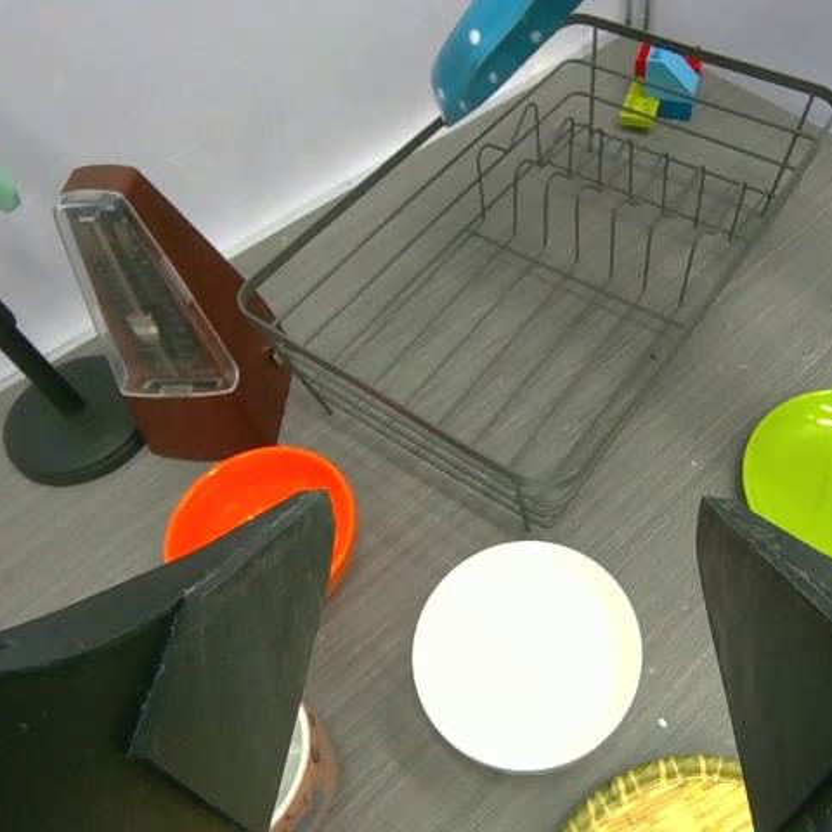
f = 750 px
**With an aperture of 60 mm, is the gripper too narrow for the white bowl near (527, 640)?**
Yes

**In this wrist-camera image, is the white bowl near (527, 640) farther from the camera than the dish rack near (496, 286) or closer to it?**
closer

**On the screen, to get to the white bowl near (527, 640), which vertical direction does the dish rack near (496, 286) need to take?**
down

